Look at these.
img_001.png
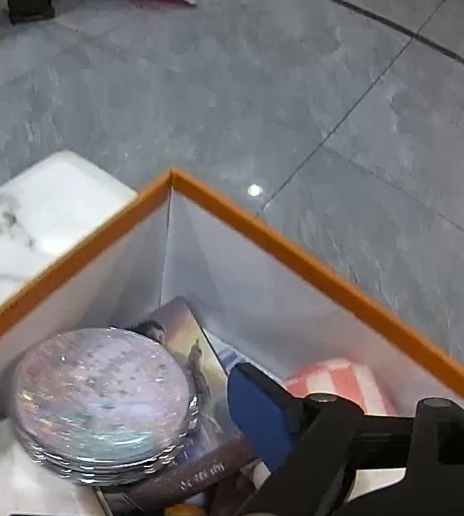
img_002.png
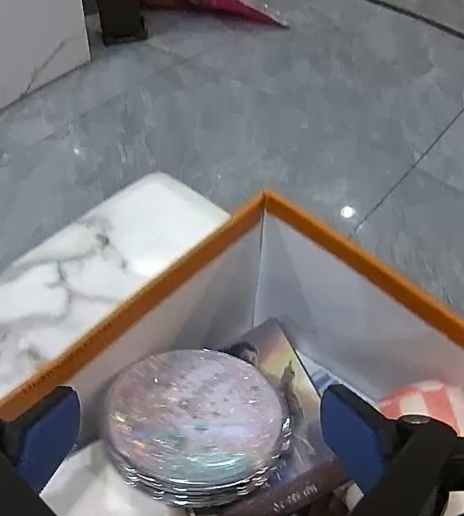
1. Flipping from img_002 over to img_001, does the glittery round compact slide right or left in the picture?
left
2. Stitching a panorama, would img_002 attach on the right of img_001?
no
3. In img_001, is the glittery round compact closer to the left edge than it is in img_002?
yes
